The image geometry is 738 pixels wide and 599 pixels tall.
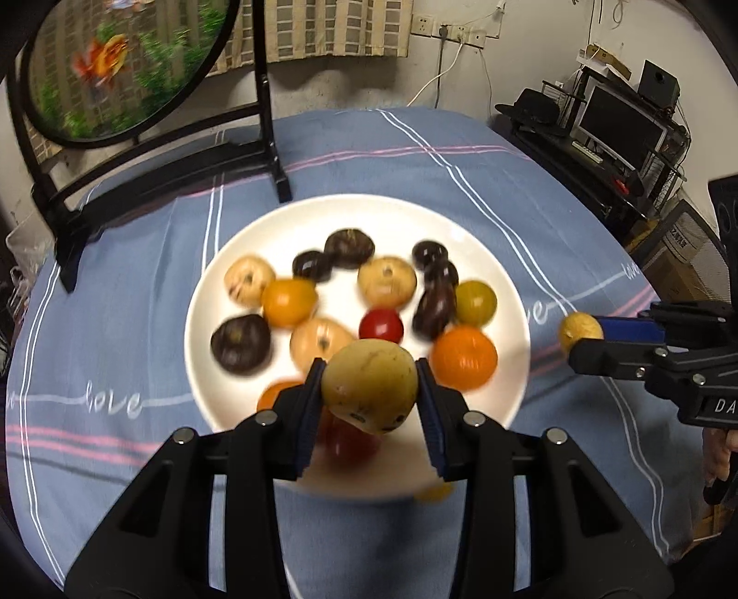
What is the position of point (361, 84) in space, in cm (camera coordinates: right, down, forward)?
(-2.6, -74.2, 81.3)

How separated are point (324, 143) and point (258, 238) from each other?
0.233 m

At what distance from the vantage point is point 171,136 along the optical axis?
240 millimetres

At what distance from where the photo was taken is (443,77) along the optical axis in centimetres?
84.6

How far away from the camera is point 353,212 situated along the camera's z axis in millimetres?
269

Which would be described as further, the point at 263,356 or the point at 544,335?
the point at 544,335

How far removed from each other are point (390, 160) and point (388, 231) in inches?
5.86

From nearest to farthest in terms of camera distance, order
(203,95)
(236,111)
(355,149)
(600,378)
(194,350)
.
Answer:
(194,350)
(600,378)
(236,111)
(355,149)
(203,95)

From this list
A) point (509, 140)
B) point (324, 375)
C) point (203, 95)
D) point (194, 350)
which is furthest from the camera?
point (509, 140)

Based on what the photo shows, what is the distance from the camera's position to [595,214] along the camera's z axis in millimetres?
703

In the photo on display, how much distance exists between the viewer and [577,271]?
26.0cm

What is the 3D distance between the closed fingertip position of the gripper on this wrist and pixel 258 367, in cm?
8.9

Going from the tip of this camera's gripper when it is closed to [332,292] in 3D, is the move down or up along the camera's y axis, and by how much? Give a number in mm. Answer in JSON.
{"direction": "up", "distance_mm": 34}

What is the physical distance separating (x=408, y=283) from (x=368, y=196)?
111 mm

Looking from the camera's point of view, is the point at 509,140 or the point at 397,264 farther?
the point at 509,140

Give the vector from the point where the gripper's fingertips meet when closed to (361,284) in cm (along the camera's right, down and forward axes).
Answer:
(-0.5, -4.1, 8.1)

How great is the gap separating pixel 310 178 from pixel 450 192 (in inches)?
6.97

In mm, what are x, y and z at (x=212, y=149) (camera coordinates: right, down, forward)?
(-198, -182, 287)

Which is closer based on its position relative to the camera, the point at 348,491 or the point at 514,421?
the point at 348,491

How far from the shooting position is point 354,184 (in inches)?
12.79

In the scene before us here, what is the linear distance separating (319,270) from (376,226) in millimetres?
80

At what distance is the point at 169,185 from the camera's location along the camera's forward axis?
285 millimetres

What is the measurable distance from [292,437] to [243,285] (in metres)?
0.150

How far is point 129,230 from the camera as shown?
10.83 inches

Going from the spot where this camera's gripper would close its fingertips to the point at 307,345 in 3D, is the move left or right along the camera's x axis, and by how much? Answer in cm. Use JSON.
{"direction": "left", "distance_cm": 3.7}

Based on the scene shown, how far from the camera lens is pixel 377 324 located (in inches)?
7.41

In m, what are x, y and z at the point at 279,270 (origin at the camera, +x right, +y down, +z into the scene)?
(-0.078, -0.019, 0.239)
